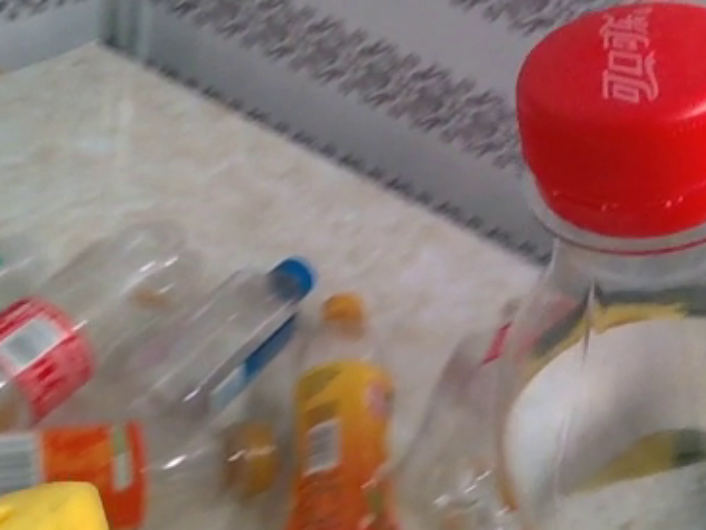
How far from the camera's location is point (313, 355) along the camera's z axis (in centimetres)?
48.5

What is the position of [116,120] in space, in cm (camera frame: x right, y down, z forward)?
(-21.6, -13.4, 71.9)

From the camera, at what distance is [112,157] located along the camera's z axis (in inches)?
26.61

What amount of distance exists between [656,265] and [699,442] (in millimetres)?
38

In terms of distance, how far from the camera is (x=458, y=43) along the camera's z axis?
70.4 centimetres

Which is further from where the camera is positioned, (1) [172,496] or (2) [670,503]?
(1) [172,496]

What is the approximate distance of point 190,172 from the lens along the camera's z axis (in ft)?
2.245

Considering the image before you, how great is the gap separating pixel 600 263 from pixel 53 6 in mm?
792

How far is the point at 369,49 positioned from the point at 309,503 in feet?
1.606

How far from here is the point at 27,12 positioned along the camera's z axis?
75.0 cm

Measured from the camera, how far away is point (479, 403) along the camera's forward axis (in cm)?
55.1

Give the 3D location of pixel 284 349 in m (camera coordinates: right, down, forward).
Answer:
(-0.047, 0.059, 0.544)

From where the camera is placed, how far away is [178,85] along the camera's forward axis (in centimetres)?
79.6

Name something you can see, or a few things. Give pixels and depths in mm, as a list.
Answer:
- red cap [641, 108]: 85 mm
- orange bottle [338, 455]: 417 mm

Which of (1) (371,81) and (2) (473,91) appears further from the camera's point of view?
(1) (371,81)

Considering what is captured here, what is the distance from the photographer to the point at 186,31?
2.761 feet

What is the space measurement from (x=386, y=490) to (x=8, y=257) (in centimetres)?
28.0

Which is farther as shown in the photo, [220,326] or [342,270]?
[342,270]
